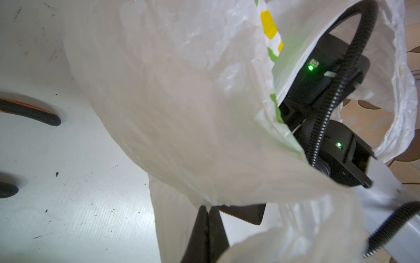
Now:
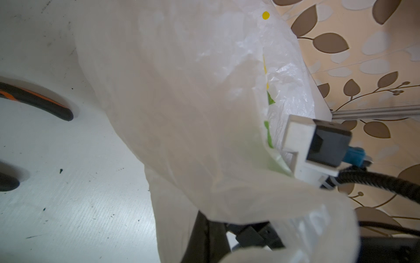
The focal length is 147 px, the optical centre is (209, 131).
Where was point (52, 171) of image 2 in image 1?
[48, 175]
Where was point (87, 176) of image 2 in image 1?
[83, 177]
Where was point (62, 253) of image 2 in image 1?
[69, 249]
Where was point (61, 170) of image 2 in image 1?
[57, 173]
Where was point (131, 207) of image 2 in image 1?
[130, 201]
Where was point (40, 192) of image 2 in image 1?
[40, 196]
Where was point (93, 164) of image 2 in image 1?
[87, 165]
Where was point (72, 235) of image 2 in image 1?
[77, 232]
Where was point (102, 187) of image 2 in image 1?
[99, 185]
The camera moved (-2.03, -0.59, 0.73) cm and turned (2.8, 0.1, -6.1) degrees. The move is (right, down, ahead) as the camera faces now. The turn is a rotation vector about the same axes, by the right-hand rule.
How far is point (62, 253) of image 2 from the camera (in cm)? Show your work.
In image 1: (69, 249)
Lens distortion: small, but non-square pixels can throw off triangulation
Estimated depth ≈ 18.3 cm
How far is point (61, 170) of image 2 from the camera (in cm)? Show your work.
In image 1: (57, 173)
Lens distortion: small
Corrected for the turn = (57, 173) rotated by (-2.8, -0.1, 6.1) degrees = (51, 164)
Disparity in x = 51 - 61 = -10 px
Pixels from centre = 51 - 209 = -158 px
Depth = (focal length * move right - pixels from centre * move ahead) / disparity = (147 * (-2.03) - (-158) * 0.73) / (-10) = (-298.41 - (-115.34)) / (-10) = -183.07 / (-10) = 18.3 cm
